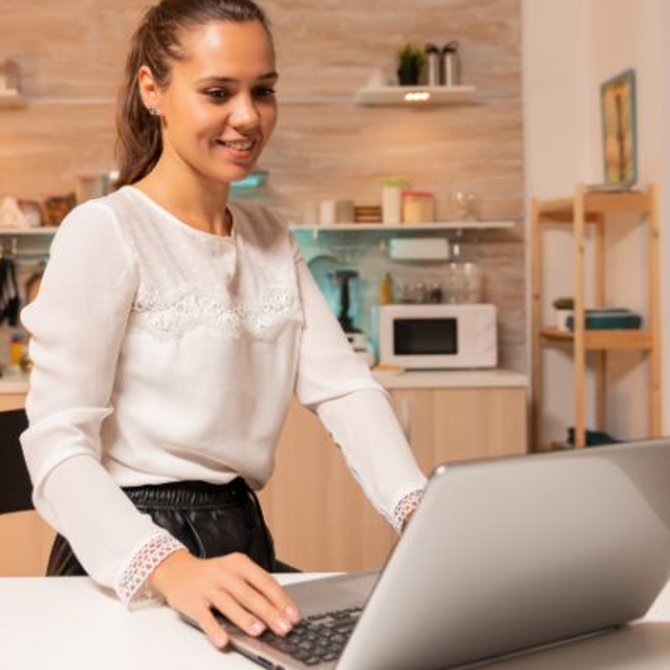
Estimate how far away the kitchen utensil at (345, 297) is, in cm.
423.0
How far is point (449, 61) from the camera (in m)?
4.195
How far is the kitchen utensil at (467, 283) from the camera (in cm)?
427.7
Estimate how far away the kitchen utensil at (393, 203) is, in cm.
418.4
